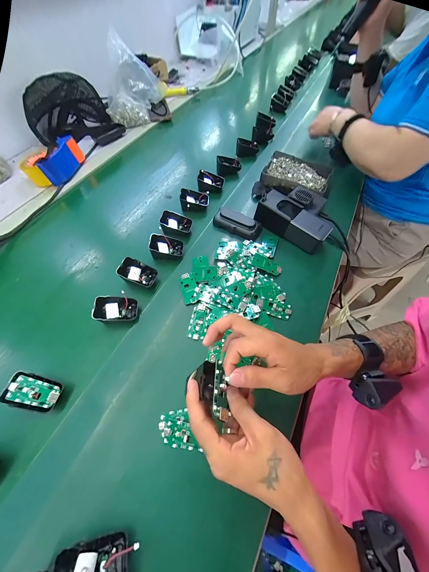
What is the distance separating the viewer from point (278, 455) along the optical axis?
0.206 m

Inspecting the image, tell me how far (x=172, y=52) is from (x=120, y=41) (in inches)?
26.29

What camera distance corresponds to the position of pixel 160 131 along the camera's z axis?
0.778 m

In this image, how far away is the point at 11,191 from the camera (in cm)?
58.3

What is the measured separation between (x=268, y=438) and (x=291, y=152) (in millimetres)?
839

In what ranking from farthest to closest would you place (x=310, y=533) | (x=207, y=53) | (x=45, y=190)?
1. (x=207, y=53)
2. (x=45, y=190)
3. (x=310, y=533)

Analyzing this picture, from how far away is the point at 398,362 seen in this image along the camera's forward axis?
1.011 feet

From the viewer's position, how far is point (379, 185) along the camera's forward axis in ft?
1.919

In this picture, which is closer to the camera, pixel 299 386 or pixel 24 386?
pixel 299 386

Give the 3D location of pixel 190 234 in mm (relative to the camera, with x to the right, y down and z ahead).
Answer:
(-56, -122, 514)

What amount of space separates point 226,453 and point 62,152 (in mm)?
759

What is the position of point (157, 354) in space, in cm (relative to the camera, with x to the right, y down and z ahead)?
(-9.2, 11.1, 35.3)

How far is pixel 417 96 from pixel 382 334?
0.562 meters

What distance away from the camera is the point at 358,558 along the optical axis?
19.9cm

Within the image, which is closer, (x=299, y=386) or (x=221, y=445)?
(x=221, y=445)

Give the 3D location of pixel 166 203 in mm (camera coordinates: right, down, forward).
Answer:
(-126, -214, 567)

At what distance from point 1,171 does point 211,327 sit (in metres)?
0.767

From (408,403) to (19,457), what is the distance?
1.788 ft

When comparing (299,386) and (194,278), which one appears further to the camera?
(194,278)

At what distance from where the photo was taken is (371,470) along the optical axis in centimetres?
30.9

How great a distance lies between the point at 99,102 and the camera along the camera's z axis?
2.385ft

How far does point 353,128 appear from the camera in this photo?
0.521 metres

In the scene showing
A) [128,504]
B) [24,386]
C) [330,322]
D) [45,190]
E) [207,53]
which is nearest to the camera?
[128,504]
